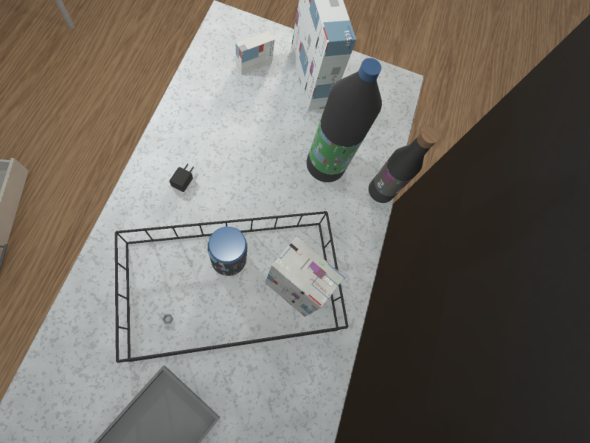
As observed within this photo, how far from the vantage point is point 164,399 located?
667 millimetres

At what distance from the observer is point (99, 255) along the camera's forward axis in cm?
73.1

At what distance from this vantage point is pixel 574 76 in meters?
0.716

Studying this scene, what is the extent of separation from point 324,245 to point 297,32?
0.473 meters

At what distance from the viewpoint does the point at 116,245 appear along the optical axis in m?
0.666

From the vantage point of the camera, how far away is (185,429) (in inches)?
25.90

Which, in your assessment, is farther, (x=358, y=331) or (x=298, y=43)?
(x=298, y=43)

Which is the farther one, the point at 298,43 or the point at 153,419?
the point at 298,43

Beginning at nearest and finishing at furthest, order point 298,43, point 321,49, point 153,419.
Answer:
point 153,419, point 321,49, point 298,43

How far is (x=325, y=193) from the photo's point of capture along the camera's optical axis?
83.5 cm

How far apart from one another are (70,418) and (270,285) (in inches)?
15.46

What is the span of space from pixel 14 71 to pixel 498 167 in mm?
2025

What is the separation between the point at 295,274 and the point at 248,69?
0.530 meters

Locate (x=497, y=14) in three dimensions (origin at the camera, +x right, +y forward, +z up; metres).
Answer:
(1.200, 2.319, 1.226)

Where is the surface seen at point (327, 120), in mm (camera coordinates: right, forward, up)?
(55, 666, 171)

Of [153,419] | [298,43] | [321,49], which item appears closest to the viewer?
[153,419]

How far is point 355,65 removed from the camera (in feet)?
3.132

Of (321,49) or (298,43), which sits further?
(298,43)

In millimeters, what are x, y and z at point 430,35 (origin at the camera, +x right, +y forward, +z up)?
(758, 2191, 1039)

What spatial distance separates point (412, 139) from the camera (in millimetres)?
1955

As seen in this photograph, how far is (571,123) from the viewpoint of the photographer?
0.676m

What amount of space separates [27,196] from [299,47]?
1.358 metres

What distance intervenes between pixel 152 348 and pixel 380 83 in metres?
0.766
